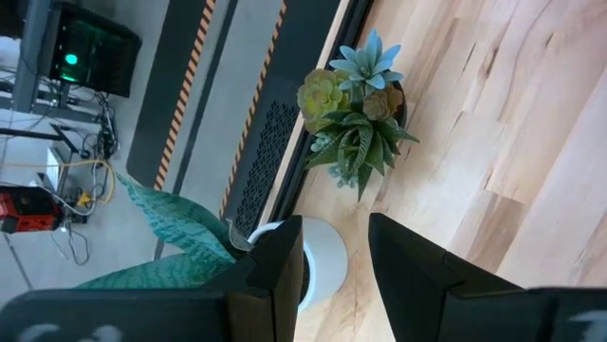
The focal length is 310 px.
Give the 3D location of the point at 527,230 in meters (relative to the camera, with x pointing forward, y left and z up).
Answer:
(0.266, -0.194, -0.049)

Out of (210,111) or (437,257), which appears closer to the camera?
(437,257)

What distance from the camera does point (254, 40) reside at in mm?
1616

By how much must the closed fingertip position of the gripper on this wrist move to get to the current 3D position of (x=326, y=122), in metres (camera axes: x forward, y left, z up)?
(0.180, -0.009, 0.068)

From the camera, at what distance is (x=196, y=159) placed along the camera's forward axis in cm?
183.0

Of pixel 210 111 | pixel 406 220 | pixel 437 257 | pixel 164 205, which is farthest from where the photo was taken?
pixel 210 111

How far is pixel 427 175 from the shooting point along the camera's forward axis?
0.32 meters

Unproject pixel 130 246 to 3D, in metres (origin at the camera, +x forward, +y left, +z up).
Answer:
(2.228, 1.287, -0.526)

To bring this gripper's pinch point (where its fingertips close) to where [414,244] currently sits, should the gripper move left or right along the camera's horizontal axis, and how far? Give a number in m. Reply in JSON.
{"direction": "right", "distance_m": 0.018}

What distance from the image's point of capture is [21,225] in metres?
2.50

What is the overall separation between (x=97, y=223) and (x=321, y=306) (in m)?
2.79

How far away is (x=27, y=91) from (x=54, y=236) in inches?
65.91

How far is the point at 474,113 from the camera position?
0.29m

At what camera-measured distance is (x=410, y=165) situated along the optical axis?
32.4 cm

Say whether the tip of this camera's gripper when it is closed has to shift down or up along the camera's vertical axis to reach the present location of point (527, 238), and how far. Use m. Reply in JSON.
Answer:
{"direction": "down", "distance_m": 0.037}

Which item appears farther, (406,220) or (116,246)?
(116,246)

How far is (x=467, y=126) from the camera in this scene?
0.30 meters

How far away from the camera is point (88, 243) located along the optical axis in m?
2.60

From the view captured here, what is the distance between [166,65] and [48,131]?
1555 mm

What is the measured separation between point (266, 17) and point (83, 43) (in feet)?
4.63

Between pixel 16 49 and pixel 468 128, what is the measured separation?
9.220ft

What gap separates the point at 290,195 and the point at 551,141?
269mm

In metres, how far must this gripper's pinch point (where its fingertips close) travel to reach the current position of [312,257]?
0.20

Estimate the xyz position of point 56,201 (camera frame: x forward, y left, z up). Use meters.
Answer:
(2.701, 2.223, -0.244)

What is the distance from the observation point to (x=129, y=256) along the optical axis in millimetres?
2234

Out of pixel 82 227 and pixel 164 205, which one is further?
pixel 82 227

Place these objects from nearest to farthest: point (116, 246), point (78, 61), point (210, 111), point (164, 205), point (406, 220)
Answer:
point (164, 205) → point (406, 220) → point (210, 111) → point (78, 61) → point (116, 246)
